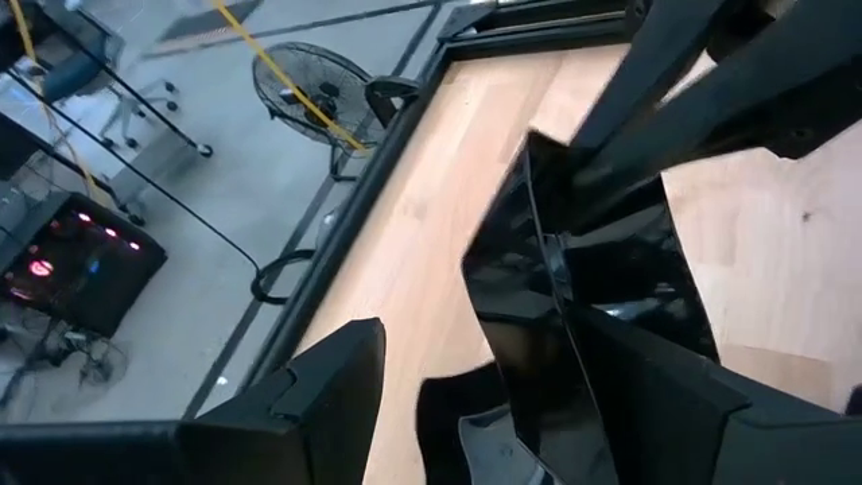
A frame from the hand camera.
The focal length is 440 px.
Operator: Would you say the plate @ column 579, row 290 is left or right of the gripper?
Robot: right
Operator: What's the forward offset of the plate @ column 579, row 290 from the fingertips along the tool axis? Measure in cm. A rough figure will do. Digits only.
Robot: 2
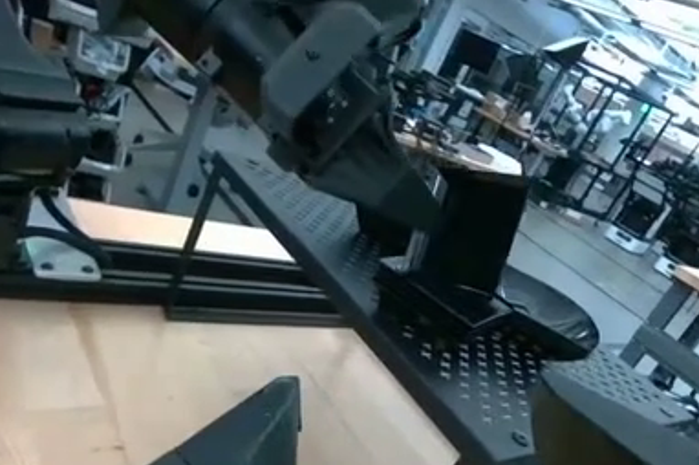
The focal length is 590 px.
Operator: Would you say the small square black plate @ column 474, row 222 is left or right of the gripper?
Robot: right
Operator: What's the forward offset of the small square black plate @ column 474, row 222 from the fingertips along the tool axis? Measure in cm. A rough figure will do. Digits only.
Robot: 21
